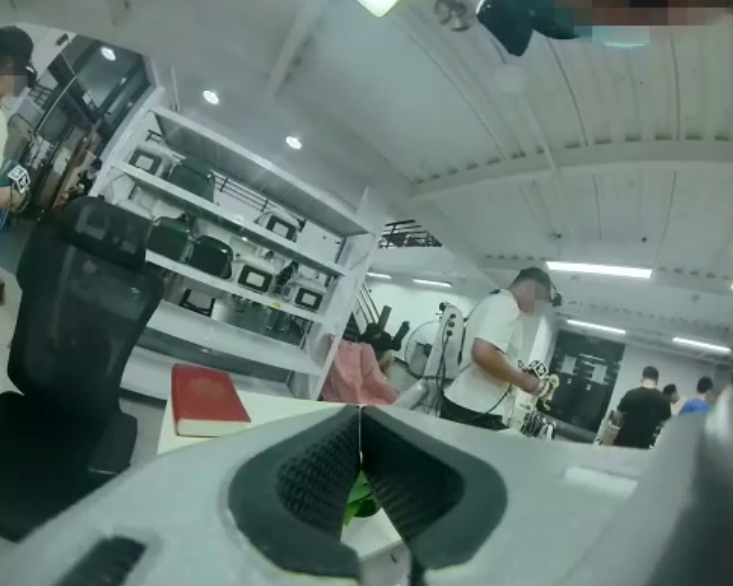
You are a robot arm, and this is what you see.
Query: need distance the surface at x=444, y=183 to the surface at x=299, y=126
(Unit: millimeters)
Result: 1698 mm.
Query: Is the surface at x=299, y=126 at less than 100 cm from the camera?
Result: No.
